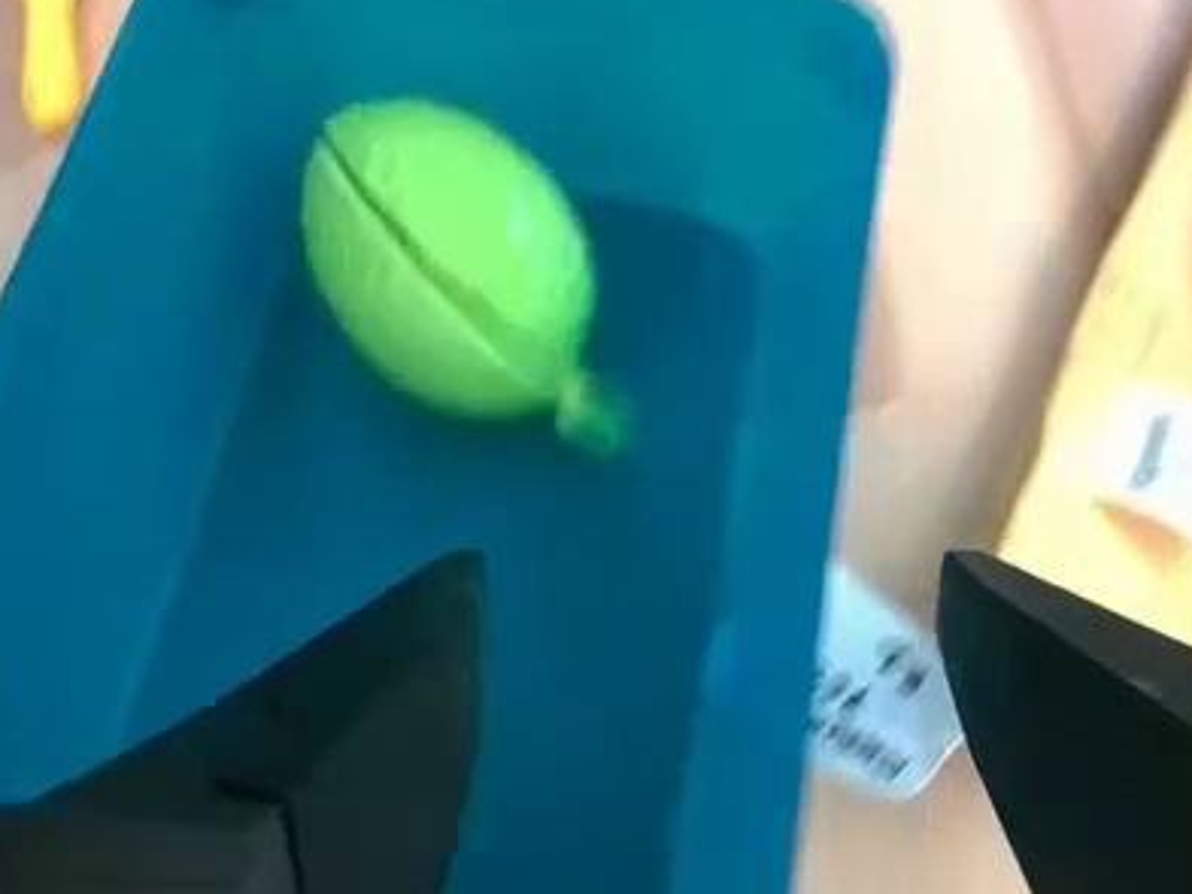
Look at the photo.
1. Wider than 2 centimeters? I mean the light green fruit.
yes
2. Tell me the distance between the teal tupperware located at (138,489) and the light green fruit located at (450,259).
roughly 7.3 centimeters
